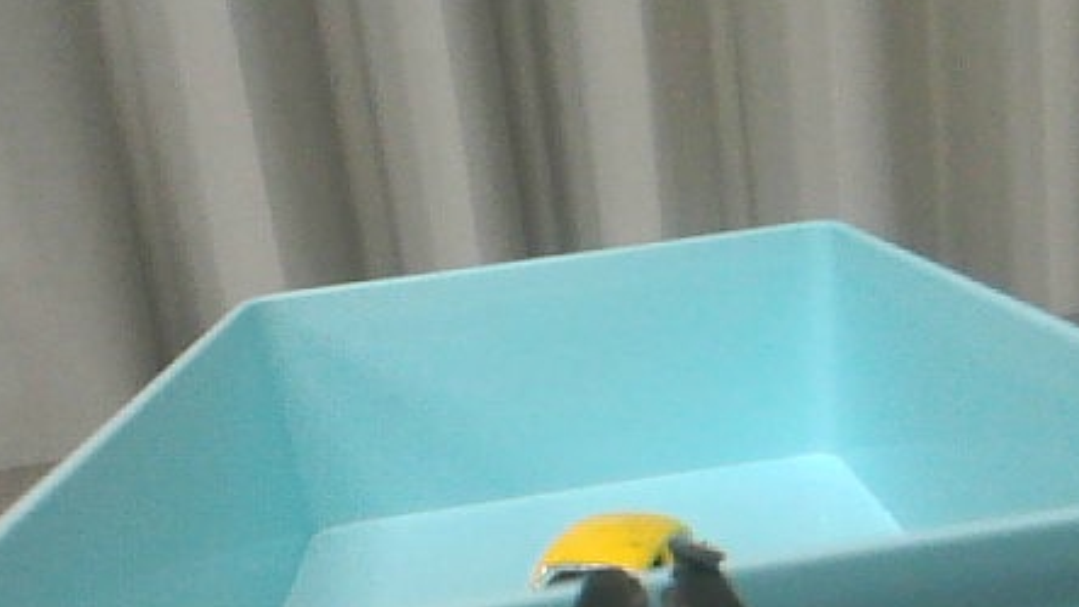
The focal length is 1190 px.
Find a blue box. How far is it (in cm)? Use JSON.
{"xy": [1026, 545], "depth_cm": 18.0}
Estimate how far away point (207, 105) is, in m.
0.600
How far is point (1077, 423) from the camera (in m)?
0.275
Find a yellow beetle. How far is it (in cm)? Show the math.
Location: (633, 540)
Endpoints: (543, 554), (687, 532)
Size in pixels = √((687 − 543)² + (554 − 532)²) = 146 px
Physical size ≈ 4.1 cm
Distance = focal length × physical size / size in pixels = 1190 × 4.1 / 146 = 33.4 cm
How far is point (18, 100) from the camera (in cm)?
59.9
